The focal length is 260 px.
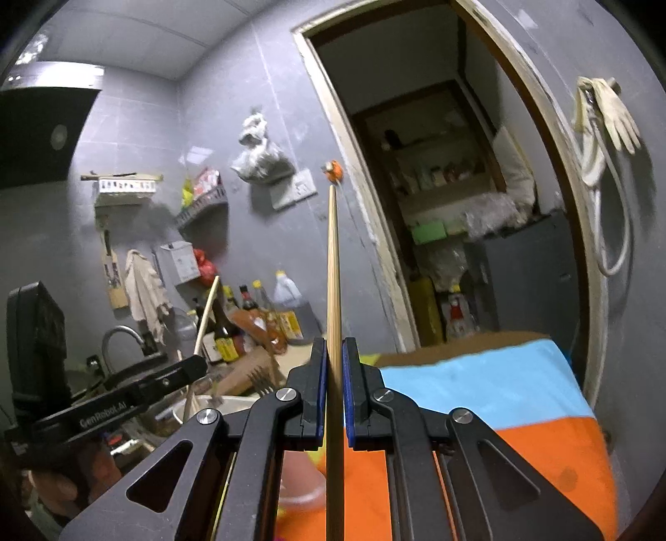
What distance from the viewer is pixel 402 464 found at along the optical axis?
5.1 cm

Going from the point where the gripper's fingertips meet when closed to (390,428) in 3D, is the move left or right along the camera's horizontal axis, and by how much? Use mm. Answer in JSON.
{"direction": "right", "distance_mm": 18}

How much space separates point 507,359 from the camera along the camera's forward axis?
0.323 m

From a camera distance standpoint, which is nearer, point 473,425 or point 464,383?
point 473,425

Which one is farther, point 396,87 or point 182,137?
point 396,87

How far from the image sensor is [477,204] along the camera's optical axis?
108.3 cm

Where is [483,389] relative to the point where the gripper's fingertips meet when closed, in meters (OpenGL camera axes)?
(0.214, -0.121, -0.160)

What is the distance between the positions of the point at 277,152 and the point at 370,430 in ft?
2.777

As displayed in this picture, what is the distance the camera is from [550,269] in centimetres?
81.7

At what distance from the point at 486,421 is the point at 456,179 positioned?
6.216ft

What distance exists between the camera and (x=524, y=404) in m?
0.220

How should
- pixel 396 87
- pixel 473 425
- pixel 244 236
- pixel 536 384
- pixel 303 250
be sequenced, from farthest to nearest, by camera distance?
pixel 396 87 > pixel 244 236 > pixel 303 250 > pixel 536 384 > pixel 473 425

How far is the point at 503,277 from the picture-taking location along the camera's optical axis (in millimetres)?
903

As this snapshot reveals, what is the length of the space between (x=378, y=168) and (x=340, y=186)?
130.3 centimetres

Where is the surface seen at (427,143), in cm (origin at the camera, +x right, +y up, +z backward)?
(75.9, 104.8, -170.2)

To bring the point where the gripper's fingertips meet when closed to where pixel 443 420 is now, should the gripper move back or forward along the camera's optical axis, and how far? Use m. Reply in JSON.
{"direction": "back", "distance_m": 0.060}

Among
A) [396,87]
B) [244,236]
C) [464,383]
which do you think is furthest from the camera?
[396,87]

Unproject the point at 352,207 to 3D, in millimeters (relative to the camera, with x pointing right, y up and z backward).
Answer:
(67, 215, -767)

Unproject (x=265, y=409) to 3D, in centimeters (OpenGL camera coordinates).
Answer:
(-2.1, -4.2, -7.2)

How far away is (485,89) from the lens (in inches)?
42.24

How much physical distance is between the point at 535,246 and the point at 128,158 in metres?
1.771

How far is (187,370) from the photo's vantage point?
0.517 feet

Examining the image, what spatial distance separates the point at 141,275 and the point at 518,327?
5.080ft

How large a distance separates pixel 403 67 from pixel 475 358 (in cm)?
195.4

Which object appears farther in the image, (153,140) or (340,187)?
(153,140)

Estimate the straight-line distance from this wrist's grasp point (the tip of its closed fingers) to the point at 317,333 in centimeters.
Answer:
71.3

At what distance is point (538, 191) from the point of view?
39.92 inches
